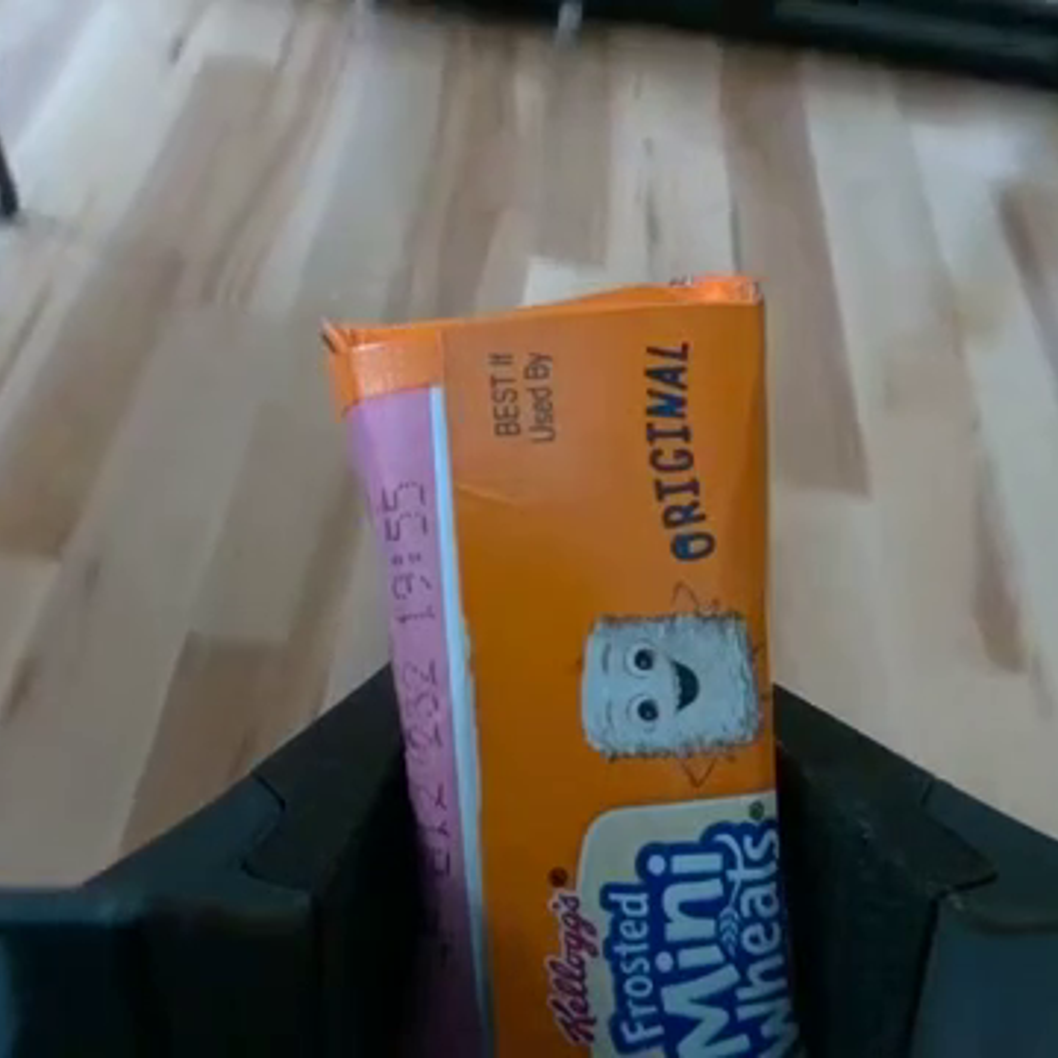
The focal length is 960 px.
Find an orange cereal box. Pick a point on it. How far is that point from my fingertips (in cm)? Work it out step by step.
Where the fingertips would meet: pixel (576, 704), depth ≈ 11.0 cm
Orange cereal box: pixel (556, 421), depth ≈ 7.4 cm
Forward = object depth − fingertip depth = 7.4 − 11.0 = -3.6 cm
Right of the fingertips ≈ -0.5 cm
Down from the fingertips ≈ -2.8 cm
Distance = √(forward² + right² + down²) = √((-3.6)² + (-0.5)² + (-2.8)²) = 4.6 cm
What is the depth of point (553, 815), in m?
0.072
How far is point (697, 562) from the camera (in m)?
0.073
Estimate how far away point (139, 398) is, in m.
0.334
